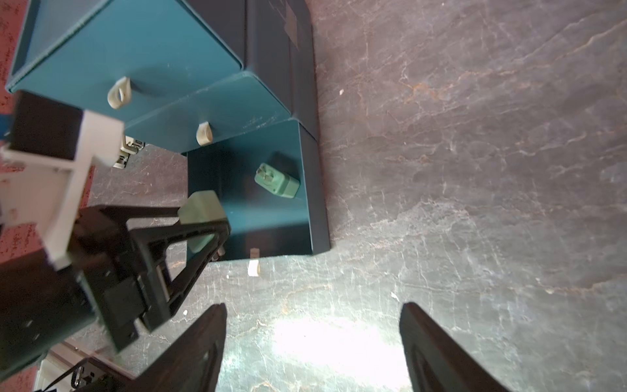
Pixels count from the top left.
> Left/right offset of the green plug located at (279, 184) with respect to the end effector?
0.038 m left
> how far to the bottom drawer located at (277, 225) from the fingertips
0.219 m
